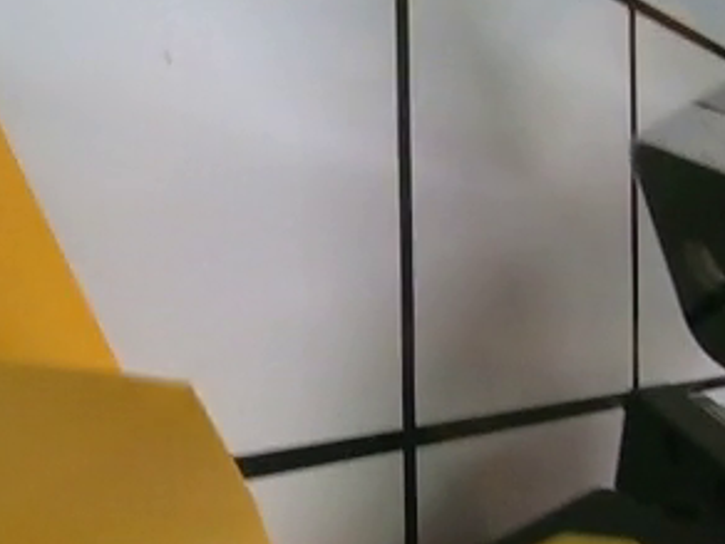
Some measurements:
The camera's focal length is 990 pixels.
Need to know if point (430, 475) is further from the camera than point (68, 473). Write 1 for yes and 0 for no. 1
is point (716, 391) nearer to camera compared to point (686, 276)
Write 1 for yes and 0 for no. 0
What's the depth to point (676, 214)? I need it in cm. 14.6
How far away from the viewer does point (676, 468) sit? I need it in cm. 17.8
